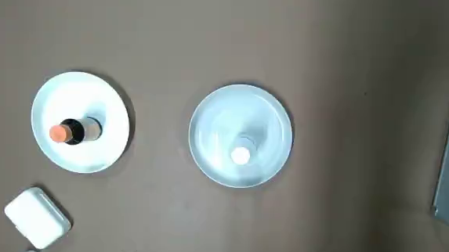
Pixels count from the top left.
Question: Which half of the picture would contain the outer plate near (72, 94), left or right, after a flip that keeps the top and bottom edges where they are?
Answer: right

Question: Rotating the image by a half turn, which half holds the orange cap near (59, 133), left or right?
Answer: right

